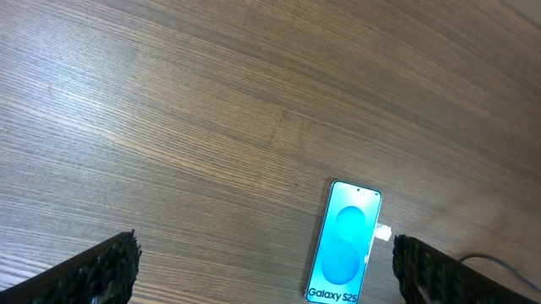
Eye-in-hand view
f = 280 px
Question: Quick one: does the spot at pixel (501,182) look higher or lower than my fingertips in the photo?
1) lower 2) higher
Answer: 2) higher

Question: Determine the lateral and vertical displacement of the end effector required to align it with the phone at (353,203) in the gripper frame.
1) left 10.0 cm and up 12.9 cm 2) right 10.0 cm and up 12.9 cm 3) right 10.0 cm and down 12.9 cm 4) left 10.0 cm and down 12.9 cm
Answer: 3) right 10.0 cm and down 12.9 cm

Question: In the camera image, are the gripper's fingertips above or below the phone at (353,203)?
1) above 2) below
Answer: 2) below

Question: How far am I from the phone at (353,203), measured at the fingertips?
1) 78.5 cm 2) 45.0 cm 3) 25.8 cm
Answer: 3) 25.8 cm

